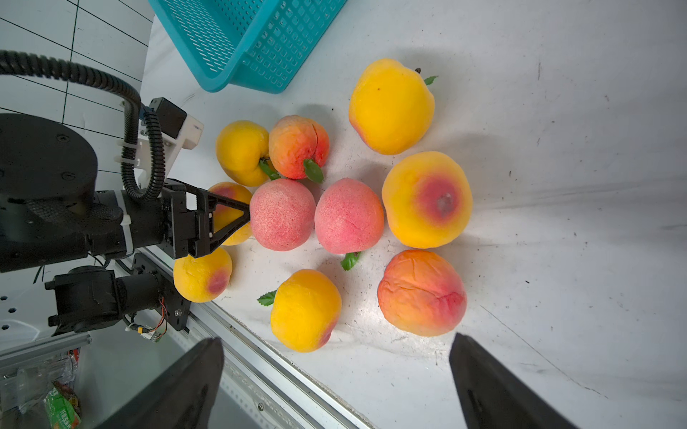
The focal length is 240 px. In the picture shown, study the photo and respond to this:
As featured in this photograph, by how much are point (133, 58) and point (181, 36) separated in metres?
0.455

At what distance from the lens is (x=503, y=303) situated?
21.5 centimetres

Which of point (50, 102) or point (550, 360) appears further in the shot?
point (50, 102)

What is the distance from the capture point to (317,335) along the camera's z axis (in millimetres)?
239

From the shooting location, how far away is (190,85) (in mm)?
451

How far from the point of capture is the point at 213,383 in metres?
0.091

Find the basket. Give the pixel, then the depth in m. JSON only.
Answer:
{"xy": [260, 48], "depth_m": 0.253}

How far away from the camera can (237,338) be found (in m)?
0.371

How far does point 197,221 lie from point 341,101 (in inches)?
8.26

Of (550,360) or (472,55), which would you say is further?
(472,55)

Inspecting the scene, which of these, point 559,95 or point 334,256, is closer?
point 559,95

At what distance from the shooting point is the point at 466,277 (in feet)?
0.754

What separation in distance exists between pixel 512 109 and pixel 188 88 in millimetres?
514

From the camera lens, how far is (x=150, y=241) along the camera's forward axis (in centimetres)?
24.6

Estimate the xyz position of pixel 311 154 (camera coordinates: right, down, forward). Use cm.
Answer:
(-2.6, -6.3, 26.8)

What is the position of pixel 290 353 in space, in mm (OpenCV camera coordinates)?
(-58, 173, 322)

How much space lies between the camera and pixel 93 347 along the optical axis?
0.598 m

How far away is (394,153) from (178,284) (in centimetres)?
32.4
